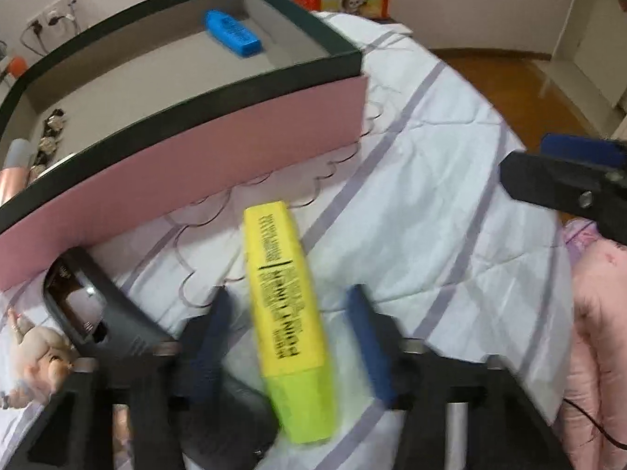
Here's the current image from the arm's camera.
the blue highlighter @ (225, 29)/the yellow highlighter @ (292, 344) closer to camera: yellow highlighter
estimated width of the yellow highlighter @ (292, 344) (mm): 24
